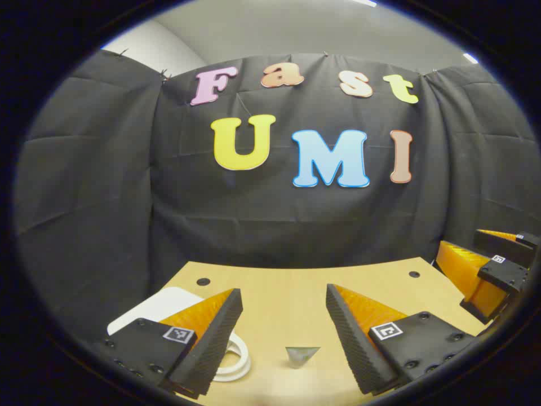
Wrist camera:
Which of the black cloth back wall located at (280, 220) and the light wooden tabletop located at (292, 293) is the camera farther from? The black cloth back wall
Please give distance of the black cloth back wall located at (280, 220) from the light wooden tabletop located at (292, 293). 51.0 centimetres
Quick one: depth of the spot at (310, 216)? 101.2 centimetres
